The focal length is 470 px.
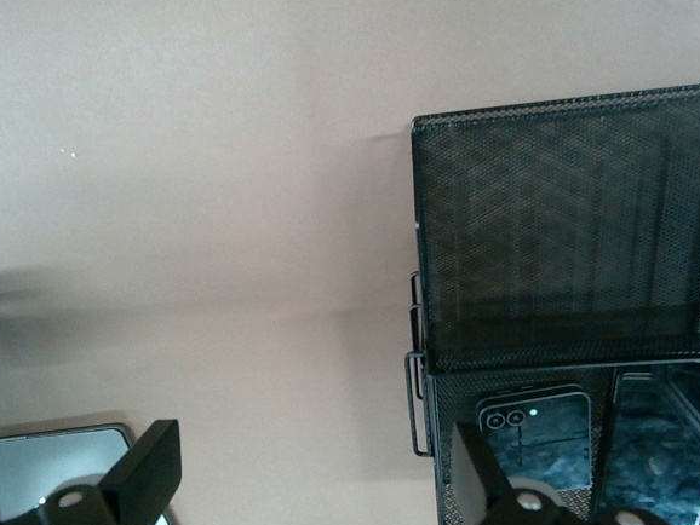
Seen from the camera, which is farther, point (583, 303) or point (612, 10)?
point (583, 303)

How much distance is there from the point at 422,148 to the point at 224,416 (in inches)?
13.88

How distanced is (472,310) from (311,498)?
30.5 cm

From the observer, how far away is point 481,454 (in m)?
0.125

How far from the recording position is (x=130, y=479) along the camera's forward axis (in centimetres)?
11.5

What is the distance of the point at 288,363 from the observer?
0.478 meters

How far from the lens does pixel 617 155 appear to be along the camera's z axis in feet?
1.207

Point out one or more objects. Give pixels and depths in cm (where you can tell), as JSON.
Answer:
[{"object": "black mesh basket", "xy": [567, 214]}, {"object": "small black phone", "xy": [537, 426], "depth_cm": 30.5}, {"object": "long black phone", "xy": [664, 450], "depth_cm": 30.6}]

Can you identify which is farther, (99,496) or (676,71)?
(676,71)

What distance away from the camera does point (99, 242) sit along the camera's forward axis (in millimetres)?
446

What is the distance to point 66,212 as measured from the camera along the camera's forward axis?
17.22 inches

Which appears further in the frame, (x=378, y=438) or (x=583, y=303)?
(x=378, y=438)

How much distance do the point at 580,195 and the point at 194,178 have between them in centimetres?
32.9

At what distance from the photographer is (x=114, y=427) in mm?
525

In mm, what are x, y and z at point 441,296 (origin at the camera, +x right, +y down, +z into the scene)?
(84, 32, 430)

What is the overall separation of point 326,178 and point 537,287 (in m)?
0.210

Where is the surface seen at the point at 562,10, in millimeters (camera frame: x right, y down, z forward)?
(155, -184, 337)

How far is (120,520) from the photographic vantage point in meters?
0.113
